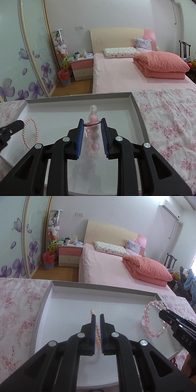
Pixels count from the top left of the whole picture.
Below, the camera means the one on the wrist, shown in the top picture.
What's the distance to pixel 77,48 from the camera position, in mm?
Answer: 1807 mm
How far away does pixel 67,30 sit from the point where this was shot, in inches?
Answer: 60.2 in
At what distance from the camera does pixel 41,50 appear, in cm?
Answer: 131.8 cm
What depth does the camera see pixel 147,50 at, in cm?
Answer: 153.4 cm
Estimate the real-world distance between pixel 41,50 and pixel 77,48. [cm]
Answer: 78.5 cm
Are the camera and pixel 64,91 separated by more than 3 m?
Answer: No
